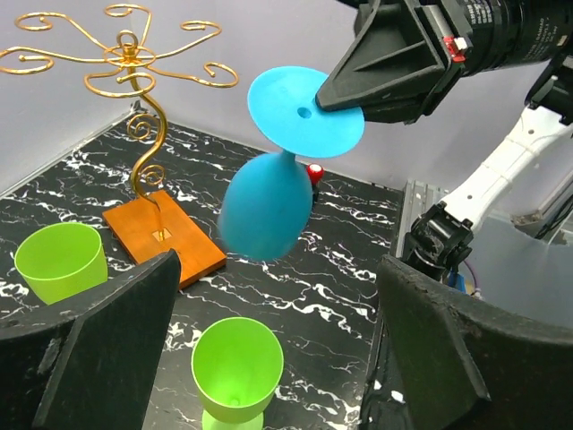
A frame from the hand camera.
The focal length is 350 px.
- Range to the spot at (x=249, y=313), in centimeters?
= 53.3
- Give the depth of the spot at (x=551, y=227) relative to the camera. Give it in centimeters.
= 73.9
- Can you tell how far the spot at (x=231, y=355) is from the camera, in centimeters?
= 36.9
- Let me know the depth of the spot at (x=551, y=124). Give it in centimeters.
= 47.3
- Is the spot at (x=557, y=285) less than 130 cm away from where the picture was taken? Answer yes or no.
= yes
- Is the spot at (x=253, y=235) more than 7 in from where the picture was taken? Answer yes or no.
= yes
